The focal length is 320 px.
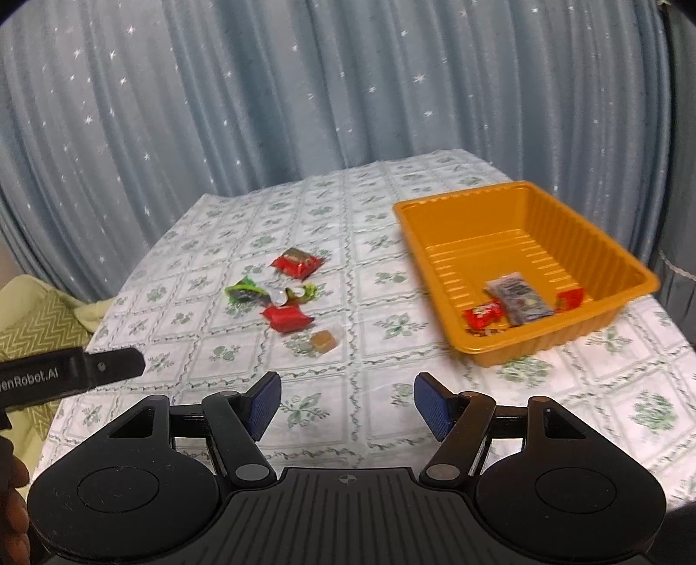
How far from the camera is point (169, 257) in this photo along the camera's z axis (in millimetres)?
626

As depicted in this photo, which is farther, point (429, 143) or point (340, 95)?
point (429, 143)

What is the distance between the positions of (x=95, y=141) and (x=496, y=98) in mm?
1249

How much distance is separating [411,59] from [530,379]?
81.6 cm

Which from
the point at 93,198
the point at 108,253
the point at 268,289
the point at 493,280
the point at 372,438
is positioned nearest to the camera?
the point at 372,438

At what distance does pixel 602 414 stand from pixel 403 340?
204 mm

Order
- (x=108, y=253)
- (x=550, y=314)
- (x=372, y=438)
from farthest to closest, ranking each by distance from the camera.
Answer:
(x=108, y=253), (x=550, y=314), (x=372, y=438)

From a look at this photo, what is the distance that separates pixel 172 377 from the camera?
1.132 ft

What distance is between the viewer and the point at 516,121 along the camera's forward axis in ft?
2.620

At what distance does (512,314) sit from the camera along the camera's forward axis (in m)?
0.285

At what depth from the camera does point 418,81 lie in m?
0.702

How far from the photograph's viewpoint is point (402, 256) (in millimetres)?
432

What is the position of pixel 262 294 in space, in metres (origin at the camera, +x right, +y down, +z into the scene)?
(-0.104, -0.009, 0.391)

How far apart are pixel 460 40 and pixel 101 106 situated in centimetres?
108.7

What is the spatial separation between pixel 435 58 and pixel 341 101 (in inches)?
11.00

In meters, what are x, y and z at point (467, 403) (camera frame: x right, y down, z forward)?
(0.036, 0.031, 0.090)

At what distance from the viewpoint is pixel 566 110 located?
0.723m

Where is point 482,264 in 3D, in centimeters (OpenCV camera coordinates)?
(16.8, -4.5, 38.0)

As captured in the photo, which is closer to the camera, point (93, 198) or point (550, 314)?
point (550, 314)

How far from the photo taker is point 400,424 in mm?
245

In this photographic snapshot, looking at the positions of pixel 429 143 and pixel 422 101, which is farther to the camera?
pixel 429 143

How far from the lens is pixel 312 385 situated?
0.298 m

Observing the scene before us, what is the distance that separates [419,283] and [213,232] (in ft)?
1.626
